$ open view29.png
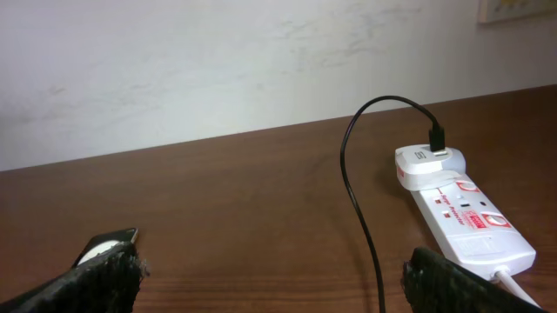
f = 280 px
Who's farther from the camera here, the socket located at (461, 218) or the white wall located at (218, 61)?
the white wall
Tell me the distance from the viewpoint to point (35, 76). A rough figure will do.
629 millimetres
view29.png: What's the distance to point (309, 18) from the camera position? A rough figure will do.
535 millimetres
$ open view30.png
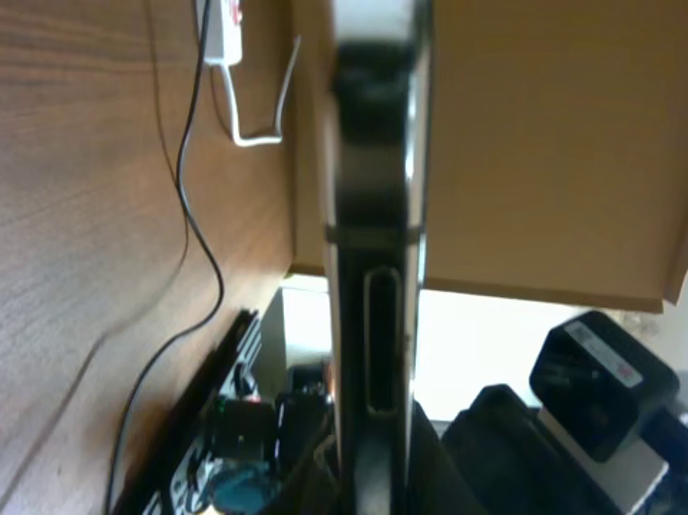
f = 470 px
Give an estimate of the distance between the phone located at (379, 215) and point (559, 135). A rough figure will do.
861 millimetres
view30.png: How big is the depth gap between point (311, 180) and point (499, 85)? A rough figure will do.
152 millimetres
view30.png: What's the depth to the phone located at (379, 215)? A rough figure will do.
52 millimetres
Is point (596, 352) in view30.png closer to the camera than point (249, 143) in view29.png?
yes
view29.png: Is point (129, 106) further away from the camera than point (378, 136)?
yes
